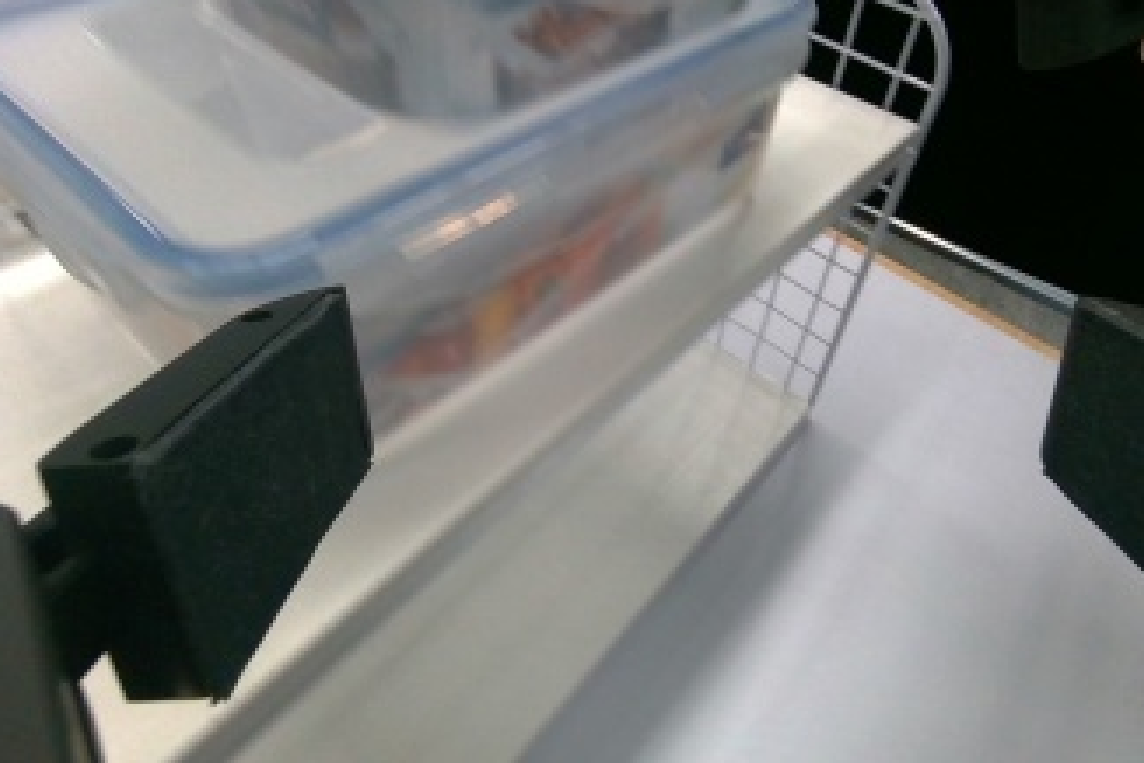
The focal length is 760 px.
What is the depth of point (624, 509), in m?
0.390
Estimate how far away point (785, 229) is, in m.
0.255
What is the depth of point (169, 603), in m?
0.062
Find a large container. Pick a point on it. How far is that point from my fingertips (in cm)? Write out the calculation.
Where the fingertips would meet: at (722, 357), depth: about 11.2 cm
Large container: at (218, 190), depth: about 14.0 cm
Forward = object depth - fingertip depth = 14.0 - 11.2 = 2.8 cm
Right of the fingertips: about -9.1 cm
Down from the fingertips: about -3.0 cm
Straight-line distance = sqrt(forward^2 + right^2 + down^2) = sqrt(2.8^2 + (-9.1)^2 + (-3.0)^2) = 10.0 cm
